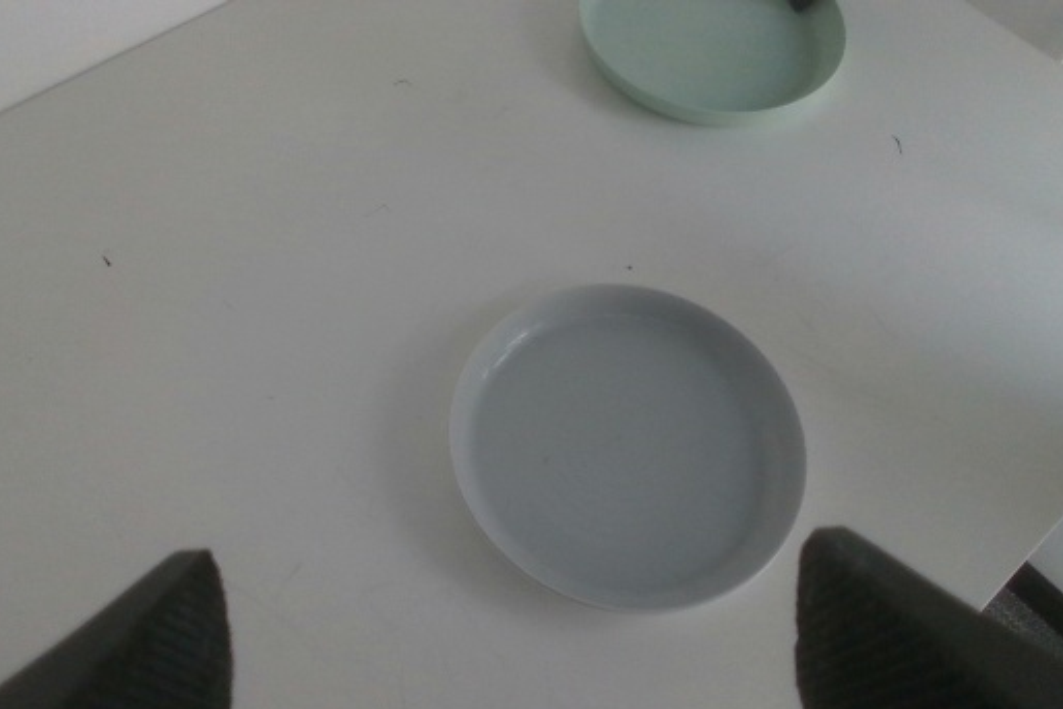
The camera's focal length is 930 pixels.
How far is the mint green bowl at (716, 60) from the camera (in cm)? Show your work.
Physical size ≈ 17.1 cm
Opposite edges: (596, 62), (838, 62)
Size in pixels = 838 − 596 = 242 px
Depth = focal length × physical size ÷ size in pixels = 930 × 17.1 ÷ 242 = 65.7 cm
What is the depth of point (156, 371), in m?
0.522
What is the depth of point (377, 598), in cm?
46.0
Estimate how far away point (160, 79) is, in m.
0.641
